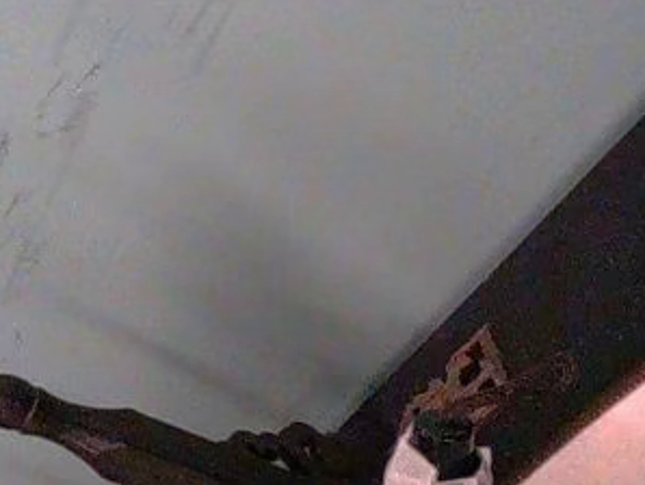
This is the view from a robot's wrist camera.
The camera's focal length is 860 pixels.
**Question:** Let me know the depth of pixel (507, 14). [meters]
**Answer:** 0.289

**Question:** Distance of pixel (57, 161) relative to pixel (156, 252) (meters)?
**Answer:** 0.051

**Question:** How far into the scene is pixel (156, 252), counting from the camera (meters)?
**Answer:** 0.320

